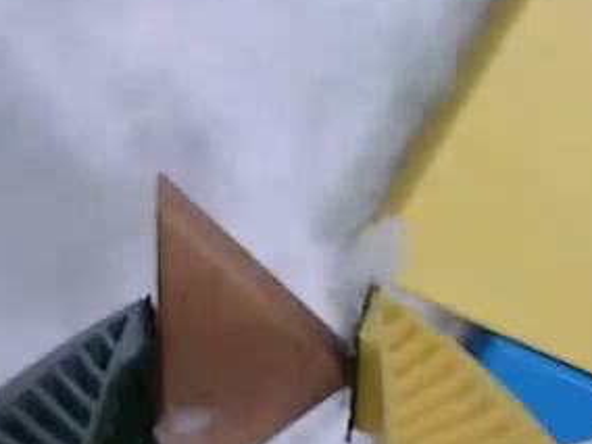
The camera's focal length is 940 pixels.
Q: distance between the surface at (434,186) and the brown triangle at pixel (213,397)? 4.8 cm
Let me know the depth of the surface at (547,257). 14.9 cm
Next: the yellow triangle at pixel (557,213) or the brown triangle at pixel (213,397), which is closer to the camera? the brown triangle
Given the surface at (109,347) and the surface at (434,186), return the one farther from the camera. the surface at (434,186)
